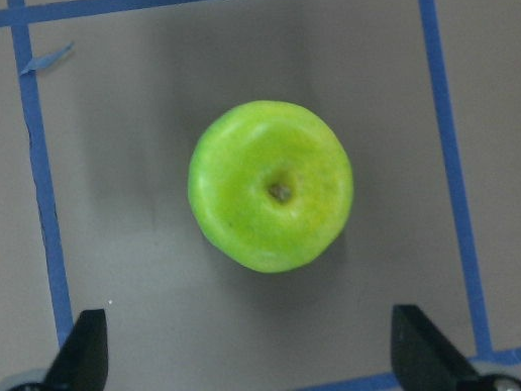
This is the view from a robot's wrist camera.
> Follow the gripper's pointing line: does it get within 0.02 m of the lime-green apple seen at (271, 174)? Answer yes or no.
No
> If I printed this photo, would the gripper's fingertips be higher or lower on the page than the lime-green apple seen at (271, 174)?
Lower
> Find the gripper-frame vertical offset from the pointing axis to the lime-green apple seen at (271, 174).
Up: 0.040 m
